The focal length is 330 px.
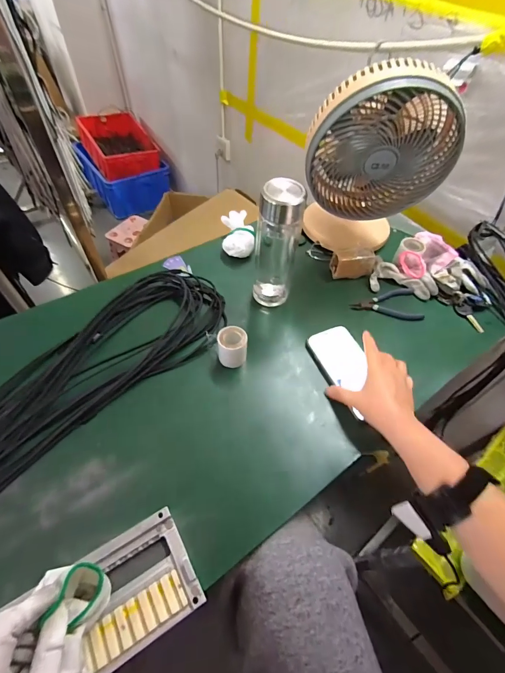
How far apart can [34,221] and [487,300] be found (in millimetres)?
1932

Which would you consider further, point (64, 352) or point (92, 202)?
point (92, 202)

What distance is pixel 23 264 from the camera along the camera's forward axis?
833mm

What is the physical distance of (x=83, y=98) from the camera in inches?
72.62

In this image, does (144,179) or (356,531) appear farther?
(144,179)

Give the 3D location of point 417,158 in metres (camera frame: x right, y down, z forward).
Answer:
(0.248, -0.268, 0.492)

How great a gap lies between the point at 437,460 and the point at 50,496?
1.496 feet

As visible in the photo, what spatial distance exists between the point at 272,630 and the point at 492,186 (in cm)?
90.0

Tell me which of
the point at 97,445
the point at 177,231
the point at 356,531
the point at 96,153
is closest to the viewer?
the point at 97,445

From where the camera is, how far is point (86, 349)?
20.28 inches

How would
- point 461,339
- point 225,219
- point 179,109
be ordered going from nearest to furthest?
point 461,339, point 225,219, point 179,109

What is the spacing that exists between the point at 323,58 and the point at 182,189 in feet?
3.574

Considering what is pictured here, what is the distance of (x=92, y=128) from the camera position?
1819 mm

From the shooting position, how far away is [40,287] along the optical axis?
94.0 centimetres

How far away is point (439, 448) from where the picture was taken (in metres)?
0.376

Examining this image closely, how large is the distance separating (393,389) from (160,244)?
3.966 ft

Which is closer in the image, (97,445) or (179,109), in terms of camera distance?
(97,445)

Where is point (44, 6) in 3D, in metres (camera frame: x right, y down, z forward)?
(-1.050, -1.668, 1.652)

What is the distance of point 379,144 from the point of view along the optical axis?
49.0cm

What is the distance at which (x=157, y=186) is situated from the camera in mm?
1882

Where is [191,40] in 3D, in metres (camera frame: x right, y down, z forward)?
(-0.250, -1.212, 1.337)

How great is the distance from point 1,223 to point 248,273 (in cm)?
57.4

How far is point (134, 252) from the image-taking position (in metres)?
1.381
